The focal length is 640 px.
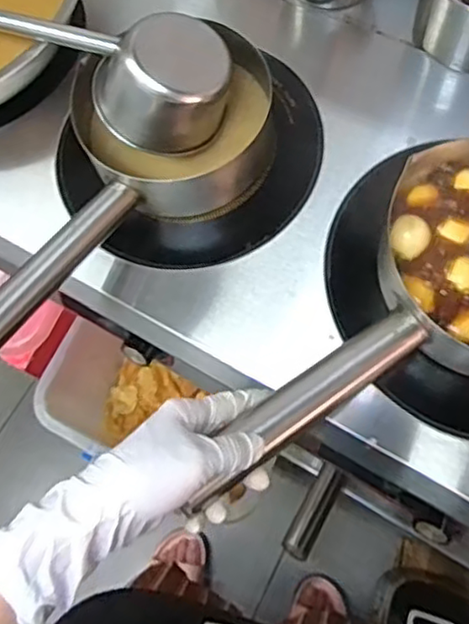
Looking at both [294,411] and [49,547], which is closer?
[49,547]

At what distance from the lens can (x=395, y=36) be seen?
0.782 meters

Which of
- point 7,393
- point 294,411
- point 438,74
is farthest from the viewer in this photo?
point 7,393

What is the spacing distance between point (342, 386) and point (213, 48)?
0.336 metres

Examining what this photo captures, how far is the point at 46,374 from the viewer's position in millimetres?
910

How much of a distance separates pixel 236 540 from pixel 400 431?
1.263 ft

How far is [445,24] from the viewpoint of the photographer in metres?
0.672

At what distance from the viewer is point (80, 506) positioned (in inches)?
16.43

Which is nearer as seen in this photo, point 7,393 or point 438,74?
point 438,74

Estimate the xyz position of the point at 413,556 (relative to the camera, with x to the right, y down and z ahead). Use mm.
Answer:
(342, 428, 1372)

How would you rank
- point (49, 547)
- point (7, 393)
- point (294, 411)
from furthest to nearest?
point (7, 393)
point (294, 411)
point (49, 547)

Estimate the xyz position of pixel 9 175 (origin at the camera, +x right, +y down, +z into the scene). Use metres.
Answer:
(-0.364, -0.228, 1.026)

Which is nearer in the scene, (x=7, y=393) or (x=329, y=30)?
(x=329, y=30)

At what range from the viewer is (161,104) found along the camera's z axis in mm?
600

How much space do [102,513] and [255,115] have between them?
0.433 metres

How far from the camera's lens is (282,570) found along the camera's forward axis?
1.376 meters

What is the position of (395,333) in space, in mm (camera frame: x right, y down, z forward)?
(135, 11, 553)

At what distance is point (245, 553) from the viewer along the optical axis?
1.389 m

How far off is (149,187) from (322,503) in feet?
1.788

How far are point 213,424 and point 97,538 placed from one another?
10.4cm

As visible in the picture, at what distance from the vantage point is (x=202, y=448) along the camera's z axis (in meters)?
0.447

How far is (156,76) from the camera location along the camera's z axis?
23.08 inches

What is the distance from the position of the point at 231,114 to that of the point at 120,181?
0.148 m
